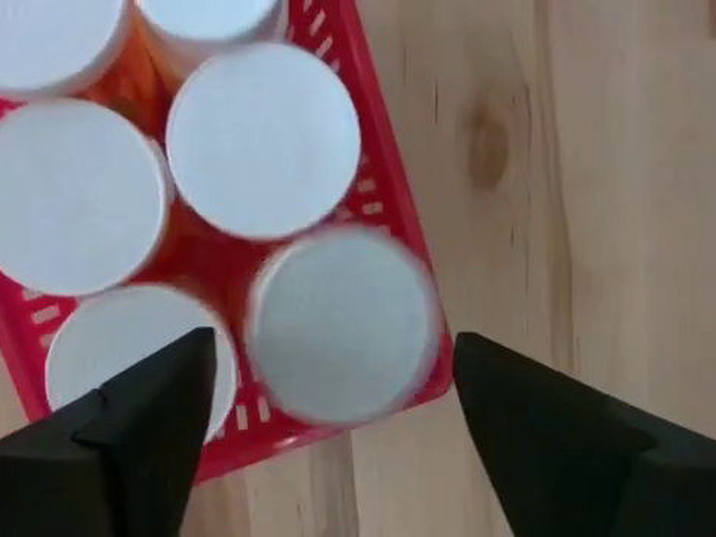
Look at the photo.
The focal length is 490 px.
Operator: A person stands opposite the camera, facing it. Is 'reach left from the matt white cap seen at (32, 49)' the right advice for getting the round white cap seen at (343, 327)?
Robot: yes
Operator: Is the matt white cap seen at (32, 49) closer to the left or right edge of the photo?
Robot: left
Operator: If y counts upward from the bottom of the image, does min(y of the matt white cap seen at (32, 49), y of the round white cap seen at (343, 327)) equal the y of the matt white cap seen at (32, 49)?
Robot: no
